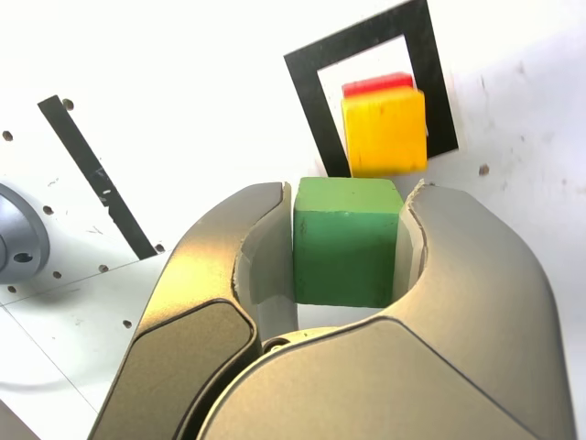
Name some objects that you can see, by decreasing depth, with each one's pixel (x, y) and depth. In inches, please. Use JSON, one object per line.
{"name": "red cube", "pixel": [395, 80], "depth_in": 9.4}
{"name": "yellow cube", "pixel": [385, 130], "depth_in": 7.2}

